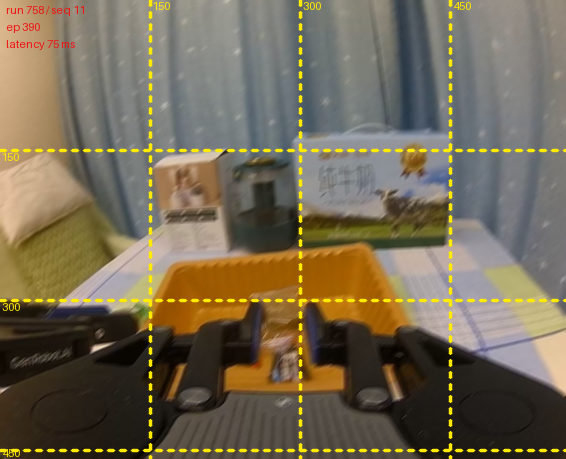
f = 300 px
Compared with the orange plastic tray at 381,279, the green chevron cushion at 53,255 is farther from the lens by 59.6cm.
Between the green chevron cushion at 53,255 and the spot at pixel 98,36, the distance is 97.5cm.
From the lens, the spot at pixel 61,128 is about 123.5cm away.
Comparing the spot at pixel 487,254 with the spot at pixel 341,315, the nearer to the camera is the spot at pixel 341,315.
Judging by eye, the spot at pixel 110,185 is 123.6cm from the camera.
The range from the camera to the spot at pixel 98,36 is 97.2cm.
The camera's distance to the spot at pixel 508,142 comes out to 53.2cm.
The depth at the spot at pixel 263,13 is 65.6cm.
